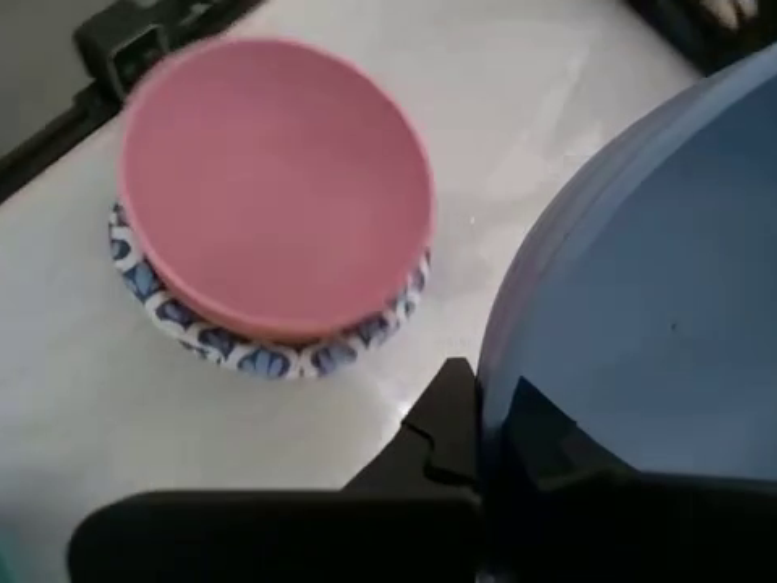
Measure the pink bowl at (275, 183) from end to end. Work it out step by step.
True size ~ 13.9 cm
Edge pixels: (119, 185), (430, 194)
Apparent size = sqrt((430 - 119)**2 + (194 - 185)**2) = 311 px
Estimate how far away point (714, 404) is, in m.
0.139
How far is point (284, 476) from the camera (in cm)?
34.2
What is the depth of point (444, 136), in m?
0.439
